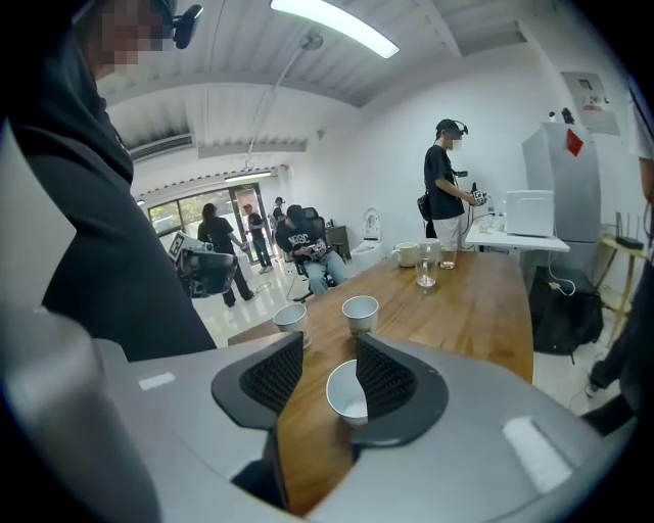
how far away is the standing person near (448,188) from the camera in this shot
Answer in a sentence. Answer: The standing person near (448,188) appears at a camera distance of 94.6 centimetres.
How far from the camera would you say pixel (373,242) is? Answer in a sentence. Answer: Seen from the camera, pixel (373,242) lies at a depth of 242.5 centimetres.
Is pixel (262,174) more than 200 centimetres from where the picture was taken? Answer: yes
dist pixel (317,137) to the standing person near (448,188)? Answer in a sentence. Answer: The distance separating pixel (317,137) and the standing person near (448,188) is roughly 313.0 centimetres.
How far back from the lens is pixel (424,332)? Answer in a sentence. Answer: In this image, the depth of pixel (424,332) is roughly 28.3 centimetres.
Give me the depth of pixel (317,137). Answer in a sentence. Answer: From the lens, pixel (317,137) is about 290.2 centimetres away.
